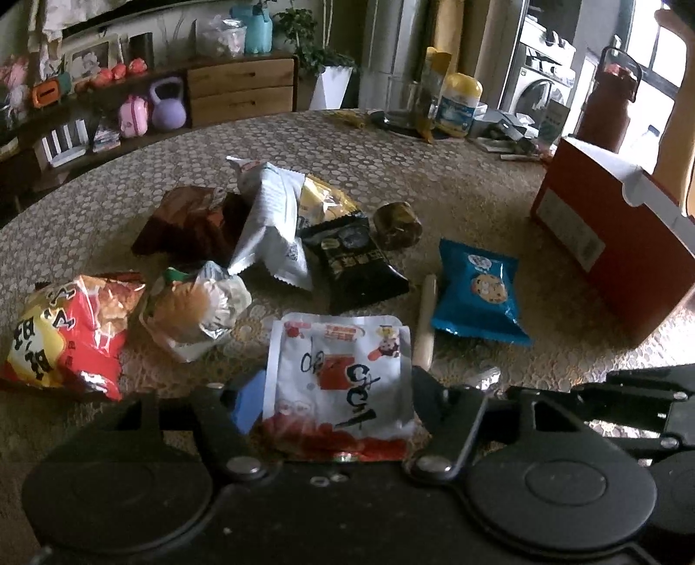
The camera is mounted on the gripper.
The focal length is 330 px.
Between the surface at (398, 350) and the surface at (196, 98), the lens is nearest to the surface at (398, 350).
The surface at (169, 104) is at a depth of 1125 millimeters.
Going straight from the surface at (169, 104) to the surface at (398, 350) covers 1548 millimeters.
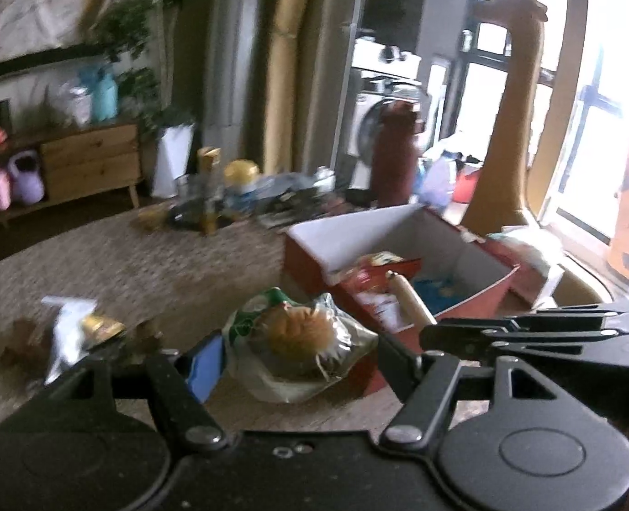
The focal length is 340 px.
Between the surface at (314, 9) and the surface at (428, 421), the lens is nearest to the surface at (428, 421).
The surface at (246, 114) is at a depth of 1662 millimeters.
Going straight from the surface at (560, 156) to the surface at (92, 23) covers 2079 millimeters.
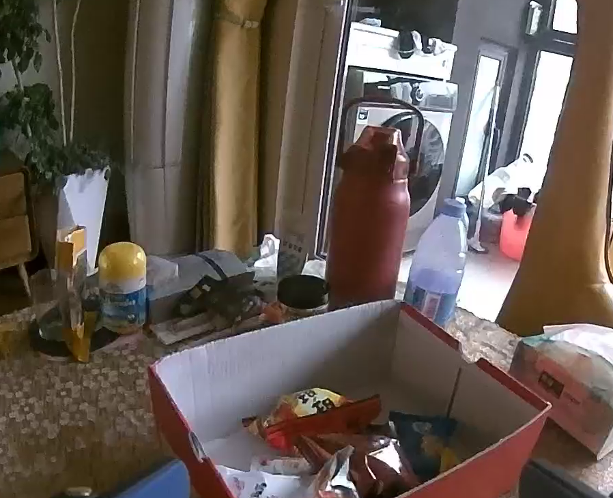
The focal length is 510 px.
Between the surface at (527, 210) and the surface at (297, 183), the lens is nearest to the surface at (297, 183).
The surface at (207, 154) is at a depth of 1725 millimeters.
Going straight from the surface at (527, 210) to the surface at (315, 59) covers 1323 millimeters.
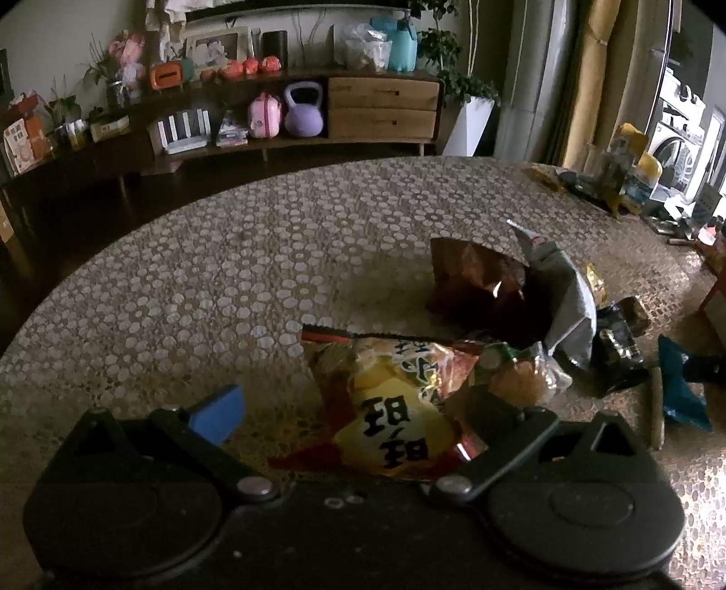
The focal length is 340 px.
Between the surface at (192, 135) and the surface at (167, 79), the lens is nearest to the surface at (167, 79).
The surface at (497, 374) is at a depth of 183 millimeters.
Going straight from the surface at (226, 164) to the surface at (167, 79) covers 569 millimeters.
